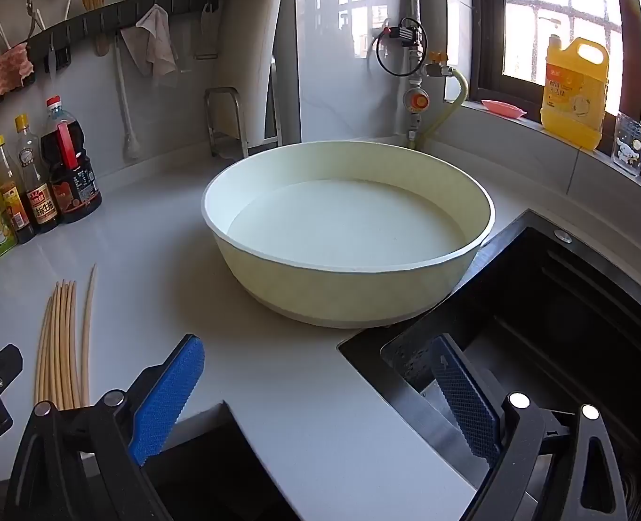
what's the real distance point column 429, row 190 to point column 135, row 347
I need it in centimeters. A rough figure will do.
38
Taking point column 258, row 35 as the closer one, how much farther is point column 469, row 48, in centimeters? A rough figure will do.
14
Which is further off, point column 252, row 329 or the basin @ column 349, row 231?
basin @ column 349, row 231
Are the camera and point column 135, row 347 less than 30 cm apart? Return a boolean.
True
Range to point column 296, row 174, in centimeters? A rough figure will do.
39
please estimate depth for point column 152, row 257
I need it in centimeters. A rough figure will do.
31
